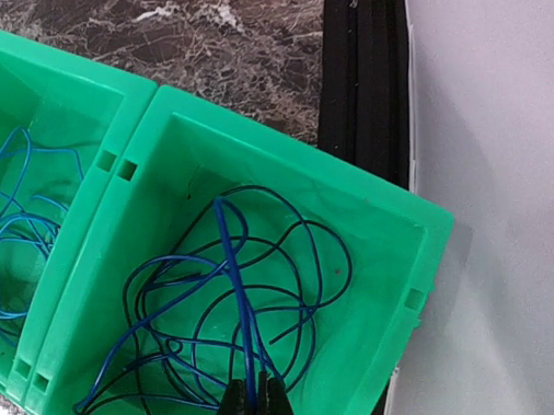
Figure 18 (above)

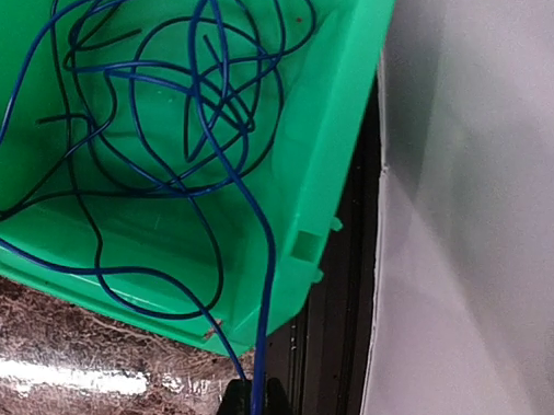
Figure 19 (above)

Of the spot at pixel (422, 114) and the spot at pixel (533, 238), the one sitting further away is the spot at pixel (422, 114).
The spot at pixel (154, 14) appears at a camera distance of 0.150 meters.
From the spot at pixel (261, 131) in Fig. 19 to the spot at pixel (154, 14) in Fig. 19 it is 0.074 meters.
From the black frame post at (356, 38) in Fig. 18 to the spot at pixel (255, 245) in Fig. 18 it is 0.165 meters.
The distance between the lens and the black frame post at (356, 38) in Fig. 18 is 0.248 meters.
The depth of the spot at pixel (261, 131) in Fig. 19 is 0.161 meters.
